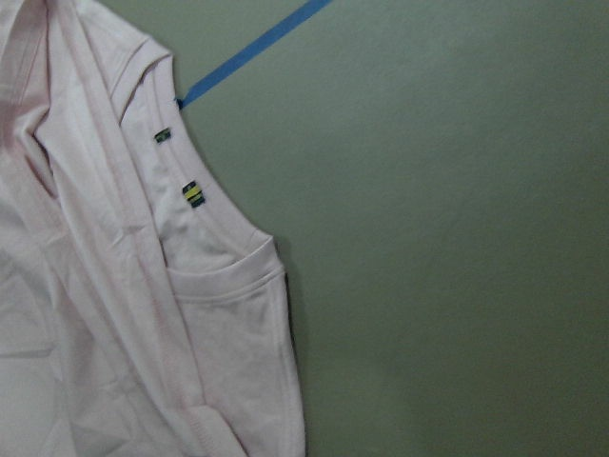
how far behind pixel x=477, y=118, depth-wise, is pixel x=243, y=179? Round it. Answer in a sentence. In this image, pixel x=243, y=179 is behind pixel x=477, y=118 by roughly 0.04 meters.
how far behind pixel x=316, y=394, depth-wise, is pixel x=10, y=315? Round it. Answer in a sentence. In this image, pixel x=10, y=315 is behind pixel x=316, y=394 by roughly 0.07 meters.
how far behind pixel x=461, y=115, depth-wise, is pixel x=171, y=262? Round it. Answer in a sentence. In this image, pixel x=171, y=262 is behind pixel x=461, y=115 by roughly 0.05 meters.
